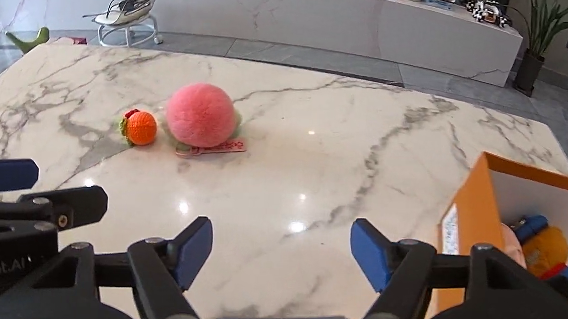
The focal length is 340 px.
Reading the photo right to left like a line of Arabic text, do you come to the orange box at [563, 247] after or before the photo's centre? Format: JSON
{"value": "before"}
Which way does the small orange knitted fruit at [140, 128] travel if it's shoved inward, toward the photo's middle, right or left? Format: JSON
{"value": "right"}
